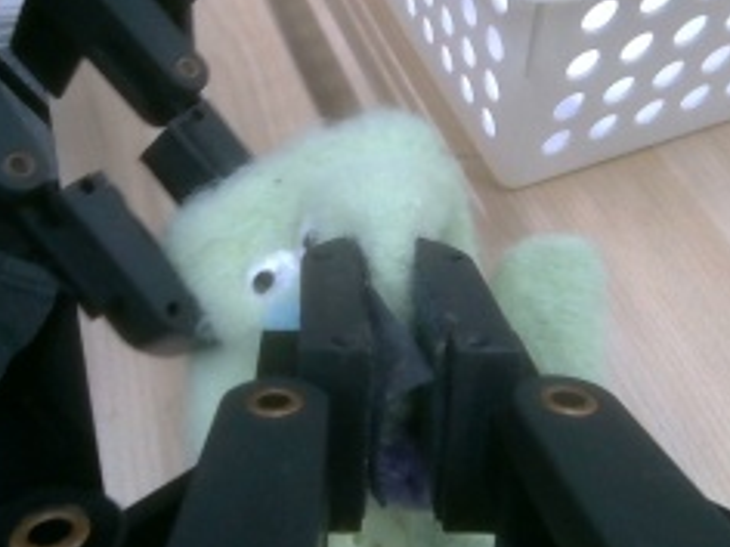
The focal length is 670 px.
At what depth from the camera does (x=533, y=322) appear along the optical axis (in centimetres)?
14.2

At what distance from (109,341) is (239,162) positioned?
8.4 cm

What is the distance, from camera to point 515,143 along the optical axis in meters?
0.193

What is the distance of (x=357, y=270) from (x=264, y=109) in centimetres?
15.7

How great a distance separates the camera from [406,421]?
89 mm

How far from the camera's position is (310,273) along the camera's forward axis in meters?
0.094

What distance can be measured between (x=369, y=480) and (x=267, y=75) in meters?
0.192

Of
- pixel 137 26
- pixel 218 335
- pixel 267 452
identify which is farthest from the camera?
pixel 137 26

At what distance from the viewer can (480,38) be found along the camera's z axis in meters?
0.182

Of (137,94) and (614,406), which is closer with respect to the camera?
(614,406)

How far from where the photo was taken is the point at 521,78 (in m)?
0.169

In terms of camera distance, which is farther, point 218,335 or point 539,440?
point 218,335

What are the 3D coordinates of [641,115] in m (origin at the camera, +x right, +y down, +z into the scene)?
(0.081, -0.047, 0.202)

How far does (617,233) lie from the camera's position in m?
0.207

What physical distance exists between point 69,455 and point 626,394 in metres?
0.203

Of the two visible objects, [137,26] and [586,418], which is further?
[137,26]

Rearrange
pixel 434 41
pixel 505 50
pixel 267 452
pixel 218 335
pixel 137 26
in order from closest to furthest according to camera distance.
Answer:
pixel 267 452 < pixel 218 335 < pixel 137 26 < pixel 505 50 < pixel 434 41

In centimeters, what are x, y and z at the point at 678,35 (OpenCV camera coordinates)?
(7.9, -6.0, 17.3)

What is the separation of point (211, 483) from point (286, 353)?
2.9cm

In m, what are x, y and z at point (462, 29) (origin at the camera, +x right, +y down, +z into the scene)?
(0.028, -0.070, 0.193)

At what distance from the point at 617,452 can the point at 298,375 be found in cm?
3.4

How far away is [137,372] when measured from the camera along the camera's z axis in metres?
0.191

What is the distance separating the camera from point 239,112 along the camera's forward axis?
9.39 inches
